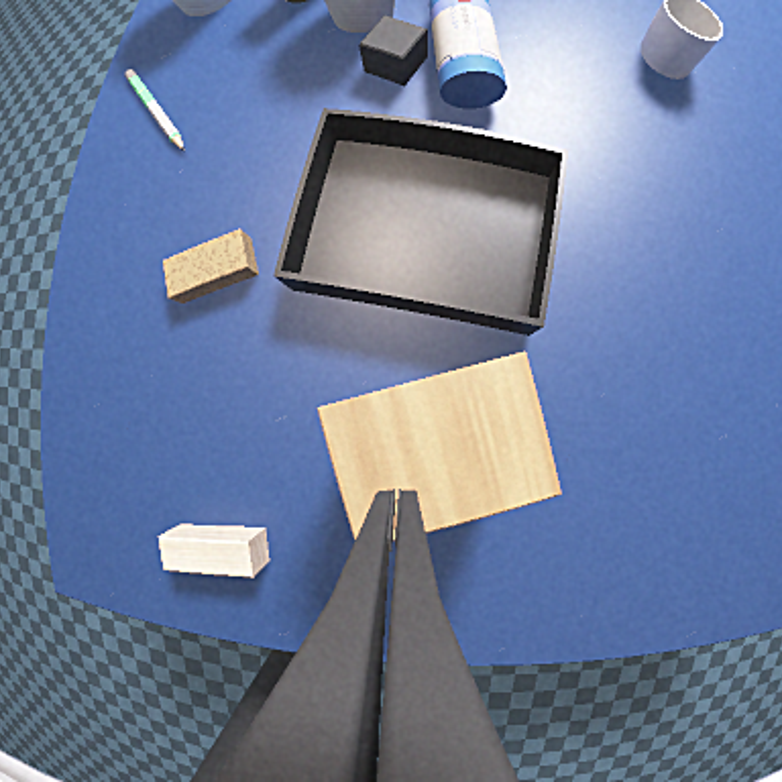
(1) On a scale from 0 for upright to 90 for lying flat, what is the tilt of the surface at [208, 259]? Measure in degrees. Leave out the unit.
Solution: 90
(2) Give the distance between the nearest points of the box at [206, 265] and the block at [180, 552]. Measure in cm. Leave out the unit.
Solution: 16.1
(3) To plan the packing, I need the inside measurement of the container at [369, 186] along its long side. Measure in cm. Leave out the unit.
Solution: 15.5
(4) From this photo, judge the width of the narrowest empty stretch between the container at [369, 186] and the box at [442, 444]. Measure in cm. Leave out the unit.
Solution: 2.9
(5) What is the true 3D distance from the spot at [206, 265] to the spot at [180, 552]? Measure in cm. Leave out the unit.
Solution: 19.2
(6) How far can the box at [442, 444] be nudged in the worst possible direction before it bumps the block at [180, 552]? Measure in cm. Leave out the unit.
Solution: 9.4
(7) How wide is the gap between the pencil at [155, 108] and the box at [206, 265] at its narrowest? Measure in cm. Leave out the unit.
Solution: 9.6
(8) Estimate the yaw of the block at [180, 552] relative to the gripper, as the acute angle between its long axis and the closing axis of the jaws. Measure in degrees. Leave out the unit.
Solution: 0
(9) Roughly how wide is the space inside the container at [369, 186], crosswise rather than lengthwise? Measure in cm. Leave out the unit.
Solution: 11.3
